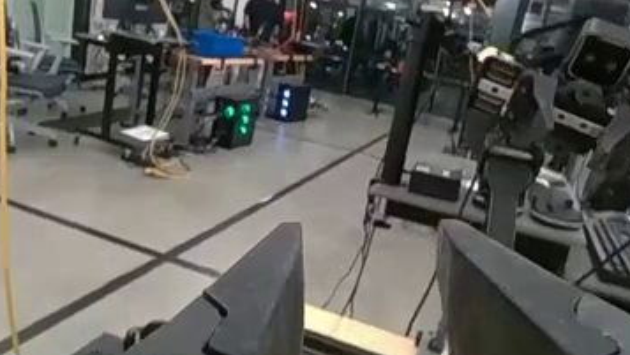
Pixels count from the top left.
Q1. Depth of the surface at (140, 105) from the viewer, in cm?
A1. Approximately 497.0 cm.

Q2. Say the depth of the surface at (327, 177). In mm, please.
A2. Approximately 4952 mm.

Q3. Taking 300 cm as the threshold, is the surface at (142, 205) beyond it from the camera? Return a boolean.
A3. True

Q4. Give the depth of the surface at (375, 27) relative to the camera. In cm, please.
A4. Approximately 579.9 cm.

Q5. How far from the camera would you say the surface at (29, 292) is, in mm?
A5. Approximately 2492 mm.

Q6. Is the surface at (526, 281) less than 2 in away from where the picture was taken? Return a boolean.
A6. False

